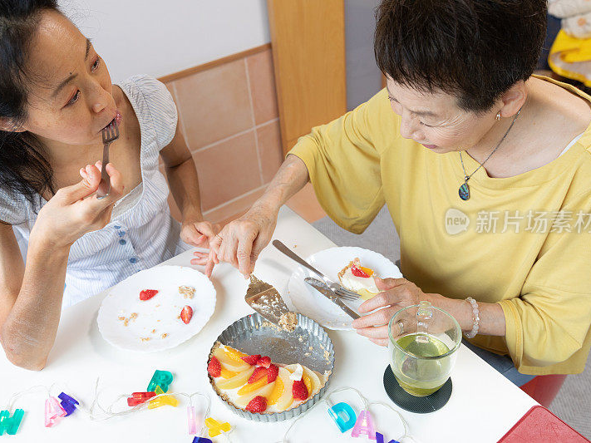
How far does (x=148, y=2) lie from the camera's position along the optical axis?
2007mm

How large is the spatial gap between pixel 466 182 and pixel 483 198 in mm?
50

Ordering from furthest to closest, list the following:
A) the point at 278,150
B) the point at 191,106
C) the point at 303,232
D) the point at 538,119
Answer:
1. the point at 278,150
2. the point at 191,106
3. the point at 303,232
4. the point at 538,119

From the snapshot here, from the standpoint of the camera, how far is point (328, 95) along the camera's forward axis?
2781 mm

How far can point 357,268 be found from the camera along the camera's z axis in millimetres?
1148

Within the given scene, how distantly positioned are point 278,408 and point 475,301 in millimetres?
463

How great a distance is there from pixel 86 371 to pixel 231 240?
0.39 metres

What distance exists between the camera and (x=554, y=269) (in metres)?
1.02

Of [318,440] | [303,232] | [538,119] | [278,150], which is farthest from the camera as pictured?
[278,150]

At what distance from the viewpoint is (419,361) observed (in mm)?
830

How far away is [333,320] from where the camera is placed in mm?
1051

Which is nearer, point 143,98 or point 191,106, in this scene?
point 143,98

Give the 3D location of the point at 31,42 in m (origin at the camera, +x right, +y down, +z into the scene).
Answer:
(-0.49, -0.33, 0.95)

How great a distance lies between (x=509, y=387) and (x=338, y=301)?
1.17ft

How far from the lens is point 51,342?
1024 millimetres

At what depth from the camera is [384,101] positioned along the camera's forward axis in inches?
50.0

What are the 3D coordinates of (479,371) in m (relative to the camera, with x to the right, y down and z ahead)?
(0.33, 0.27, 0.91)

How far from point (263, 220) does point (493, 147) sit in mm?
530

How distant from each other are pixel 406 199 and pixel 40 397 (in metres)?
0.90

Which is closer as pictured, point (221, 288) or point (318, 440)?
point (318, 440)

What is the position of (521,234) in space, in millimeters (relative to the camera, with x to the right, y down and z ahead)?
(470, 28, 1060)

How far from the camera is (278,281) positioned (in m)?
1.16

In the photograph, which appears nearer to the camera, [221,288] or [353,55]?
[221,288]
